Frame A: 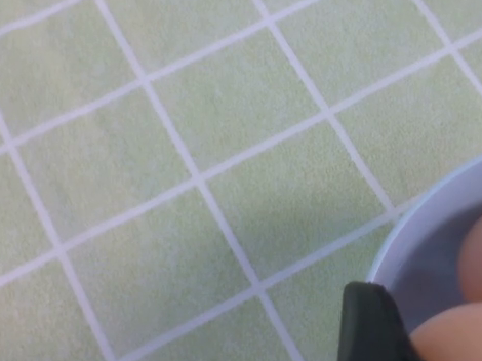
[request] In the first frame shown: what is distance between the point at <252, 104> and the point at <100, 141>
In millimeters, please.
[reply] 57mm
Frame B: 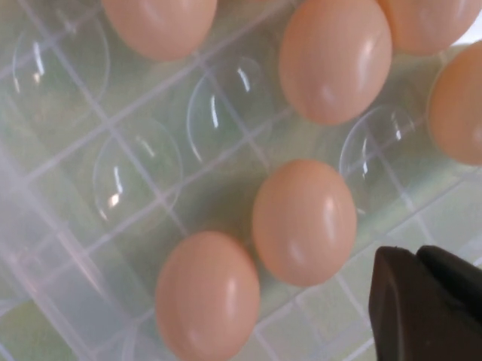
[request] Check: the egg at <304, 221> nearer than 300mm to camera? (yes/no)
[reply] Yes
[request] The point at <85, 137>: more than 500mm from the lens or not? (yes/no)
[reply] No
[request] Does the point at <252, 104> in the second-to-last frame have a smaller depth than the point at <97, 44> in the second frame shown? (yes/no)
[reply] No
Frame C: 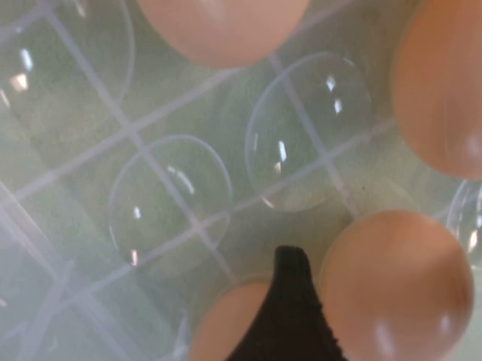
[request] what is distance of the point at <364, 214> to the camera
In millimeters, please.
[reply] 153mm
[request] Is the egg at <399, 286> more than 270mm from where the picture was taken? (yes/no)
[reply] No
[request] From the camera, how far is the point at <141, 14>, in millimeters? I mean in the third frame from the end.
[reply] 248mm
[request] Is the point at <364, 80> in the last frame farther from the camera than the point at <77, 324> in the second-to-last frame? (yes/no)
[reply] No
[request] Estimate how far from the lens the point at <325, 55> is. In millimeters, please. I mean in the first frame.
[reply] 235mm
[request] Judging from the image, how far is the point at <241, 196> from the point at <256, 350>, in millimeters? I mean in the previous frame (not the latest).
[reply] 77mm
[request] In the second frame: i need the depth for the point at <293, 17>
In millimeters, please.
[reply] 174mm
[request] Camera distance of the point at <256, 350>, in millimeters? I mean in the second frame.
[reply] 223mm
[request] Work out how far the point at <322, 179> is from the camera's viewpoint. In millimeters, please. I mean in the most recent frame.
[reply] 147mm
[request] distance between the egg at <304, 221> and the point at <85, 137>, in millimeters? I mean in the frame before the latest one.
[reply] 99mm
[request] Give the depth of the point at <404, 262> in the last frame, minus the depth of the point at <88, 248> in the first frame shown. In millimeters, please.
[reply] -96mm
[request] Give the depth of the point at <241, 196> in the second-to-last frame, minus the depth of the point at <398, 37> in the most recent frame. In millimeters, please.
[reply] 74mm
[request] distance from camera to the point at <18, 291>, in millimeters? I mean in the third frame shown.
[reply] 159mm
